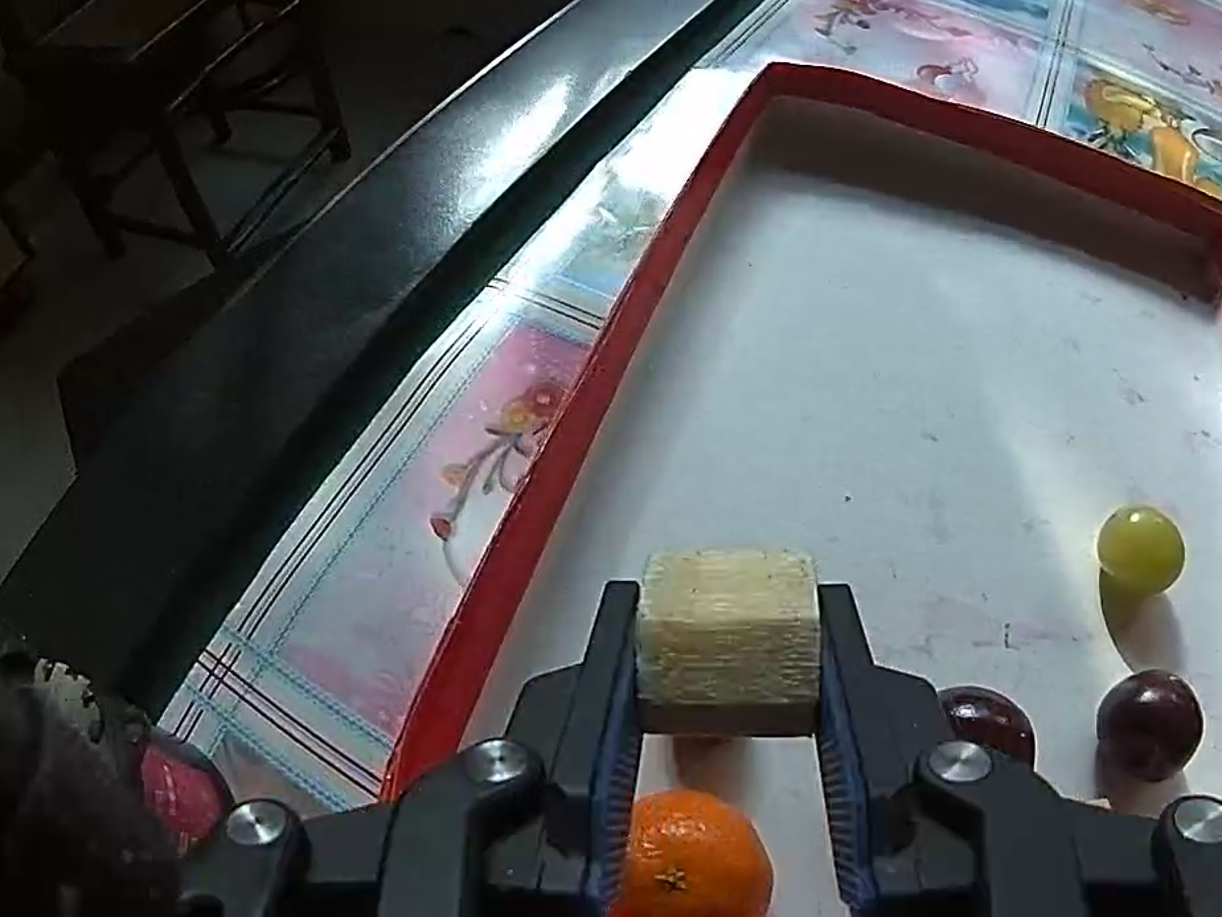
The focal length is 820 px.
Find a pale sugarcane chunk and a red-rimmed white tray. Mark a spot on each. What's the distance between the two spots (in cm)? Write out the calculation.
Pale sugarcane chunk: pixel (725, 626), depth ≈ 10.0 cm
Red-rimmed white tray: pixel (909, 340), depth ≈ 24.6 cm
Offset in the image plane ≈ 7.2 cm
Depth offset = 24.6 - 10.0 = 14.6 cm
Straight-line distance = √(offset in the image plane² + depth offset²) = √(7.2² + 14.6²) = 16.3 cm
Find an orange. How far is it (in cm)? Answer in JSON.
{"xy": [696, 883], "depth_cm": 12.7}
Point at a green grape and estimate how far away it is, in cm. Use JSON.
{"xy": [1136, 543], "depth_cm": 18.8}
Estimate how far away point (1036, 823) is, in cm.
6.6
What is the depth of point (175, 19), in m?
0.86
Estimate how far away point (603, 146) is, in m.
0.30
